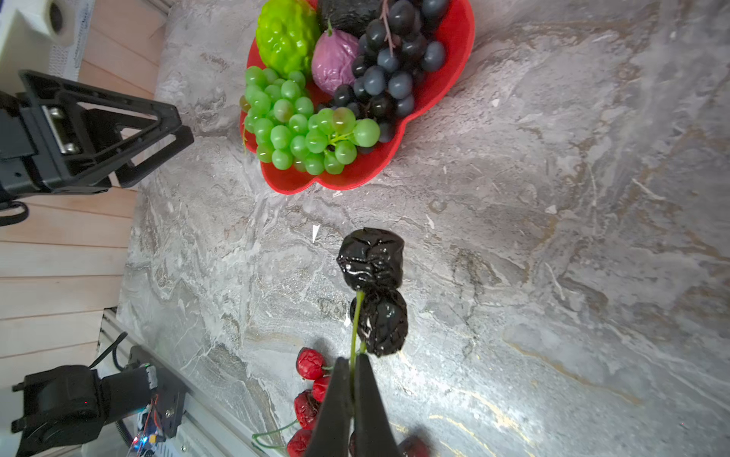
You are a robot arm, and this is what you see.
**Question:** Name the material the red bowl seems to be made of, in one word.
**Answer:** Plastic

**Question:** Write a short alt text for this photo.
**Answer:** Robot workspace with fruit on a marbled surface

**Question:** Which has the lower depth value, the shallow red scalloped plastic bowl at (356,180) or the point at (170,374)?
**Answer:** the shallow red scalloped plastic bowl at (356,180)

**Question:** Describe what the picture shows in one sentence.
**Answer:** A robot's wrist camera looks down on a grey marbled surface with a red bowl of green and dark grapes, dark wrinkled fruit-like objects and small red fruits, with other robotic equipment at the left.

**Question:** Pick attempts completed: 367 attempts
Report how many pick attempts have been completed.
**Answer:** 367 attempts

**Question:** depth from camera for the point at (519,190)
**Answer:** about 18.2 cm

